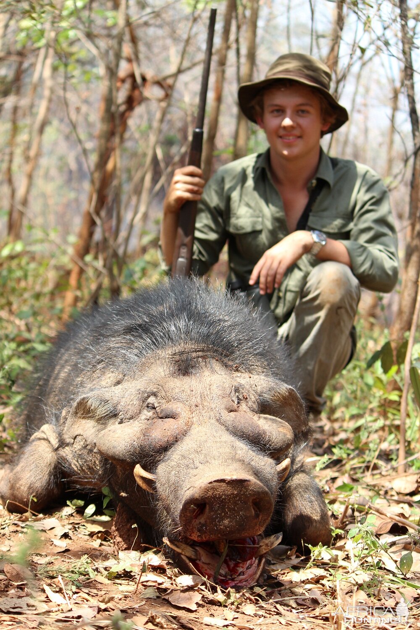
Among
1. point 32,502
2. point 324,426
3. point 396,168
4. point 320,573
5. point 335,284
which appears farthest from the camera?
point 396,168

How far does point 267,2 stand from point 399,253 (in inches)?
262

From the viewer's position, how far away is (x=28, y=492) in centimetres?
313

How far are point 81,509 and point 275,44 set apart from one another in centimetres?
977

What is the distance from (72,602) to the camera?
2.20 m

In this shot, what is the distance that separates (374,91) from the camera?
1062 cm

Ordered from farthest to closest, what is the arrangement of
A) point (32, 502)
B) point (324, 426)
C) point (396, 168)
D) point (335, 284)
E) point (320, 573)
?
1. point (396, 168)
2. point (324, 426)
3. point (335, 284)
4. point (32, 502)
5. point (320, 573)

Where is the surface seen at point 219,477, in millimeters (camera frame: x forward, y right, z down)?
(2123, 29, 514)

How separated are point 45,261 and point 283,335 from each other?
392 centimetres

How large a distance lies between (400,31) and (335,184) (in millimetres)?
1008

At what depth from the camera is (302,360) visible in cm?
419

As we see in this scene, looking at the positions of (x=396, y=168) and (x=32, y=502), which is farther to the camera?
(x=396, y=168)

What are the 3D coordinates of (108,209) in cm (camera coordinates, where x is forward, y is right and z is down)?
(888, -134, -139)

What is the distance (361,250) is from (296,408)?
1438mm

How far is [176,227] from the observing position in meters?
4.36

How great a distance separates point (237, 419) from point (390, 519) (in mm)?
1034

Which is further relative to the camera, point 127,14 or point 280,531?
point 127,14

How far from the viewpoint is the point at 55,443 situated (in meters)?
3.28

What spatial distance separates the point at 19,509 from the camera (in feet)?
10.5

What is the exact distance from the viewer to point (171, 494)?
2350 millimetres

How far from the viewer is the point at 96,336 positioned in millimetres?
3428

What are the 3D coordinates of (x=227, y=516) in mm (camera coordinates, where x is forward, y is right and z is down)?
(2174, 55, 653)

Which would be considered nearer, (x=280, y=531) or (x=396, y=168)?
(x=280, y=531)
